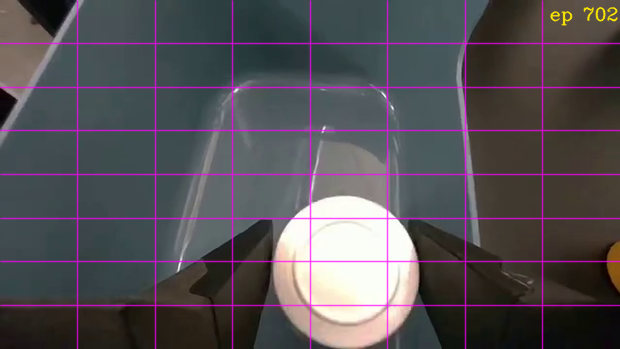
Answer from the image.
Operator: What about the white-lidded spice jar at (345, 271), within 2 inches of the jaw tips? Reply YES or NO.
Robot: YES.
